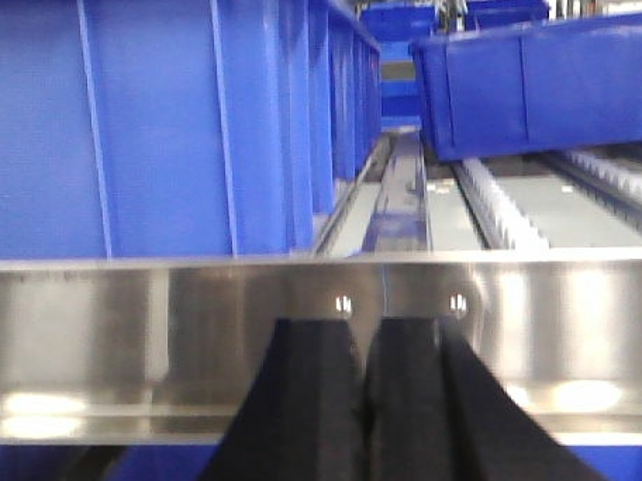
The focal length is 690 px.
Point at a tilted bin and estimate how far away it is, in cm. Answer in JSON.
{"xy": [599, 79], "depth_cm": 96.1}
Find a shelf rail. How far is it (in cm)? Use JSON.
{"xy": [121, 342], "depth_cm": 36.0}
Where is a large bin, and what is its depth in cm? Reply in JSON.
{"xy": [121, 101], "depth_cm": 35.3}
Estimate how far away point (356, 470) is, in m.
0.075
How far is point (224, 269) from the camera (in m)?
0.349
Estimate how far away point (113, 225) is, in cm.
36.6
